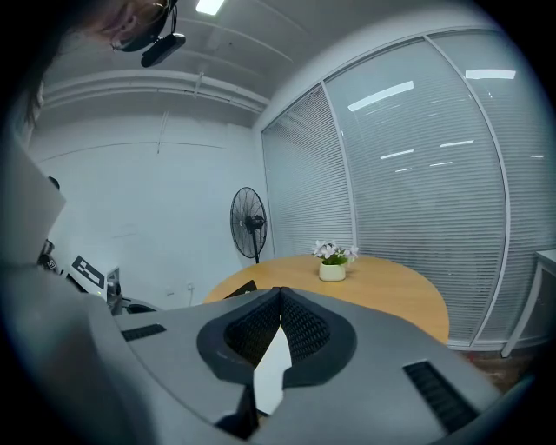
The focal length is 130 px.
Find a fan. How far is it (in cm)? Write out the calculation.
Location: (248, 216)
Opposite edges: (248, 188), (248, 257)
Size in the image = 257 - 188 = 69 px
Real size ~ 80.1 cm
Distance = focal length * real size / size in the image = 130 * 80.1 / 69 = 150.9 cm
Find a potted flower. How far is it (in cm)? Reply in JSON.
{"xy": [333, 255], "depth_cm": 54.7}
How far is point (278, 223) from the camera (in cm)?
164.5
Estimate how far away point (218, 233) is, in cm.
155.6
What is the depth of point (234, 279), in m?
0.68
